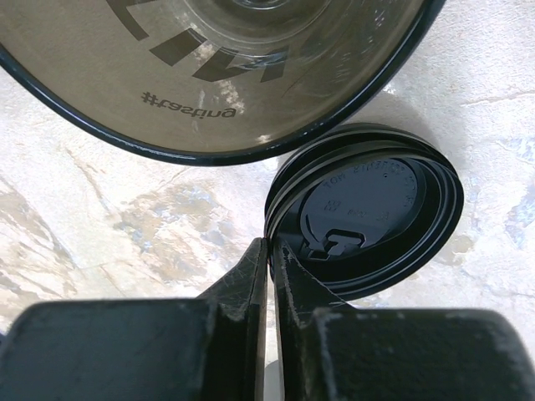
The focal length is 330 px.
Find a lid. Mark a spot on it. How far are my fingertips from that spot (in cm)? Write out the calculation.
Where the fingertips would meet: pixel (271, 245), depth ≈ 14.9 cm
Lid: pixel (180, 81), depth ≈ 9.1 cm
Forward = object depth - fingertip depth = 9.1 - 14.9 = -5.8 cm
Right of the fingertips ≈ -2.4 cm
Down from the fingertips ≈ -5.2 cm
Total distance = sqrt(forward^2 + right^2 + down^2) = sqrt((-5.8)^2 + (-2.4)^2 + (-5.2)^2) = 8.2 cm
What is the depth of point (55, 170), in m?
0.196
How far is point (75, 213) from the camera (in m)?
0.214
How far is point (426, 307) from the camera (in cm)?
3.4
